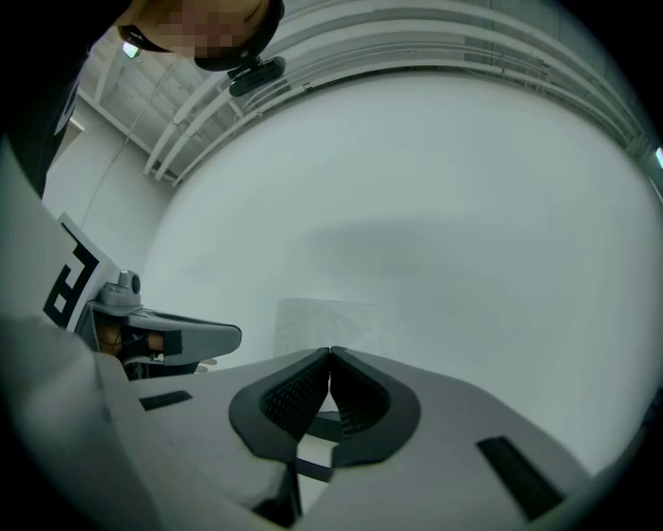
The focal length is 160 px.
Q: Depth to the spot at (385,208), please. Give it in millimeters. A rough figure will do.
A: 242 mm.
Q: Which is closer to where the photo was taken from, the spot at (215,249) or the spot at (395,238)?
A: The spot at (395,238).
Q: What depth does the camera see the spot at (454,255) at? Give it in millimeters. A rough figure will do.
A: 183 mm.
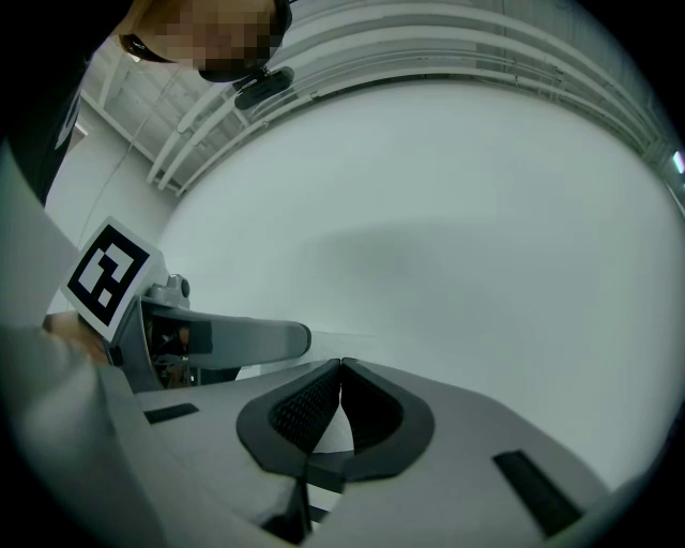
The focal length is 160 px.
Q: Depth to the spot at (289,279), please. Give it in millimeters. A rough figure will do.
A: 260 mm.
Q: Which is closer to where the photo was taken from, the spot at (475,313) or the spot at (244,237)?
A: The spot at (475,313).
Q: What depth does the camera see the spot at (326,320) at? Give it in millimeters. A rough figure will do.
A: 211 mm.
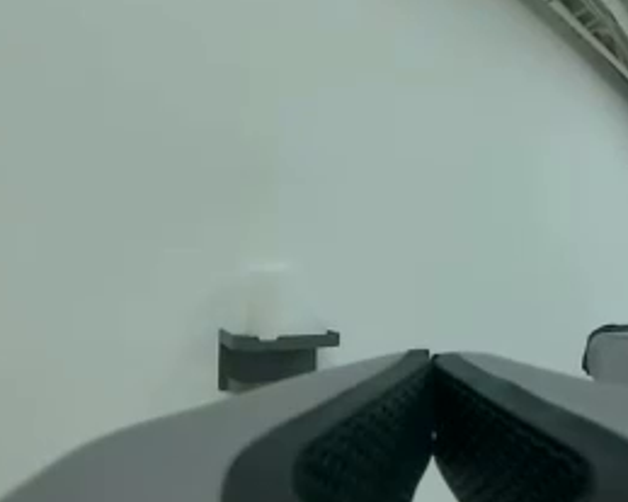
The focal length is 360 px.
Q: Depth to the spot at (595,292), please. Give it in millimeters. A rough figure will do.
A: 1196 mm.
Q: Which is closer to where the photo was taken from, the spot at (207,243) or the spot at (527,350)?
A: The spot at (207,243).
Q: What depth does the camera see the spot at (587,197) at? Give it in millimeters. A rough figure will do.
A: 1263 mm.
